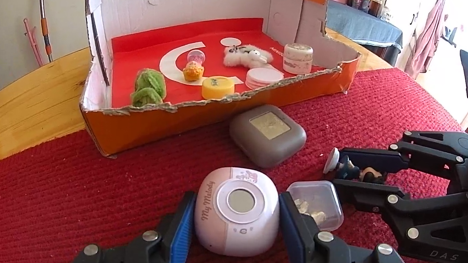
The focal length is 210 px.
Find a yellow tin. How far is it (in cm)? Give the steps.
Pixel: (218, 87)
Edge pixels: (201, 88), (234, 86)
Span in the image = √((234 − 201)² + (88 − 86)²) = 33 px
Real span ≈ 2.9 cm
Depth = focal length × real span / span in the image = 210 × 2.9 / 33 = 18.5 cm
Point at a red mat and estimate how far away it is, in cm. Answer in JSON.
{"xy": [66, 197], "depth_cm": 11.0}
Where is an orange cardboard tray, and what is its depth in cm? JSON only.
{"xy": [191, 116], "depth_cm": 13.5}
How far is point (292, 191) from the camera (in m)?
0.12
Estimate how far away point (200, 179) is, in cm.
13.7
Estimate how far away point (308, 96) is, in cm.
20.6
